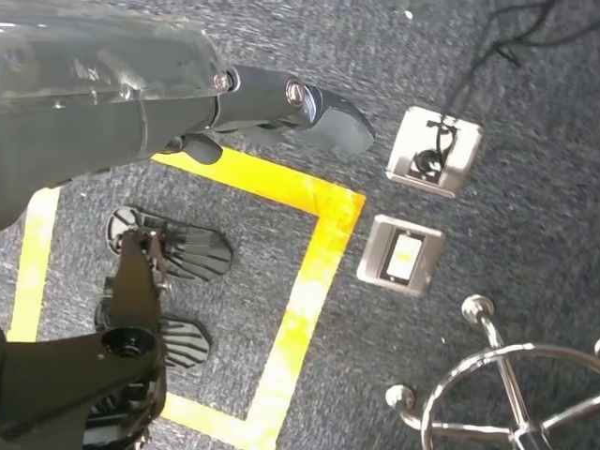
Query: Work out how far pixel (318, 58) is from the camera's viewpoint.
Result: Roughly 0.636 meters
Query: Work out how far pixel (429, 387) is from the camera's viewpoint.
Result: Roughly 0.732 meters
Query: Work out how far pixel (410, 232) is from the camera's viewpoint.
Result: Roughly 0.678 meters
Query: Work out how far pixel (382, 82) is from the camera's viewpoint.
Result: Roughly 0.635 meters
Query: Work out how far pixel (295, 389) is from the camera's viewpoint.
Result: Roughly 0.761 meters
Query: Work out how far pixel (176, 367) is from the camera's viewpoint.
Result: Roughly 0.772 meters
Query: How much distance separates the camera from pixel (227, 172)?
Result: Roughly 0.690 meters
